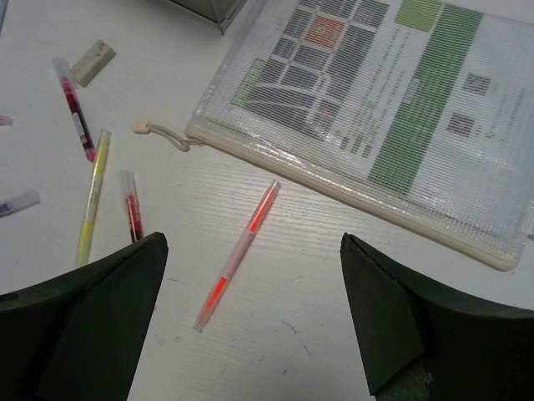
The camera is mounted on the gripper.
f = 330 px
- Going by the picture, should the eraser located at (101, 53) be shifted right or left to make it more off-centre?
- left
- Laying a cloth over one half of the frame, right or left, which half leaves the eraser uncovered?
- right
